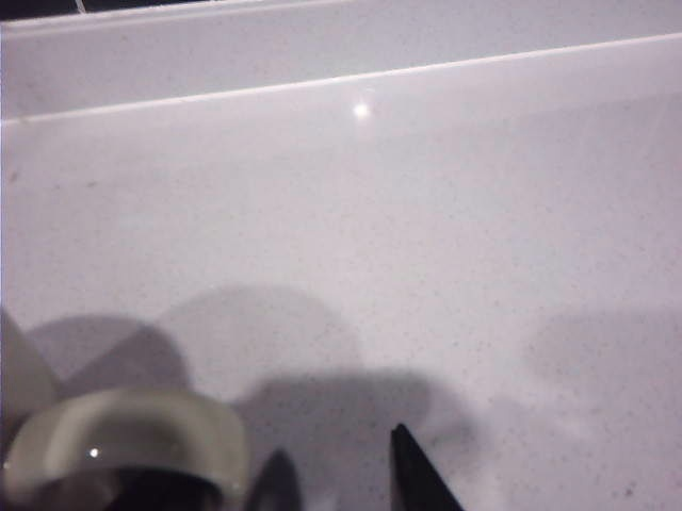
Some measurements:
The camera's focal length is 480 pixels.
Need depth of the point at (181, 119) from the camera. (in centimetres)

The depth is 31.5 cm.

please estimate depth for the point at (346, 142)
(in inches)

Looks like 11.5 in.

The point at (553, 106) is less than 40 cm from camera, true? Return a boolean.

True

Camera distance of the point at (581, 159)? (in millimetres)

I'd say 272 mm.

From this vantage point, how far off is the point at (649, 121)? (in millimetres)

Roughly 299 mm from the viewpoint.

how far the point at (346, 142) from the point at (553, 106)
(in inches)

About 5.5 in apart.

